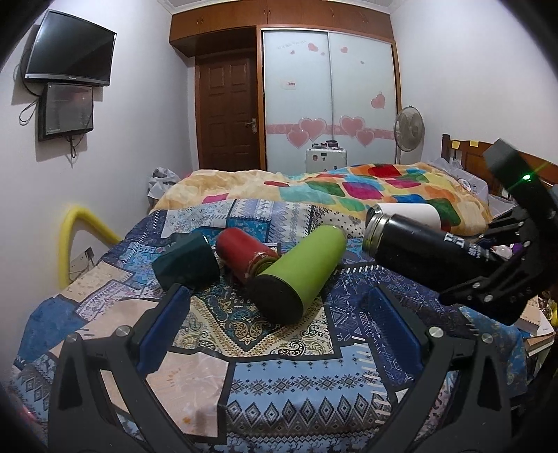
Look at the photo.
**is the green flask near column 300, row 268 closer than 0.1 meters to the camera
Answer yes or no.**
No.

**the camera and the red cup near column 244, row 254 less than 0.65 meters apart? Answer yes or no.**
Yes.

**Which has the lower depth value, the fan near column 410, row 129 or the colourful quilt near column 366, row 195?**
colourful quilt

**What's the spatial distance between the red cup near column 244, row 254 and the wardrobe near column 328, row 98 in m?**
2.158

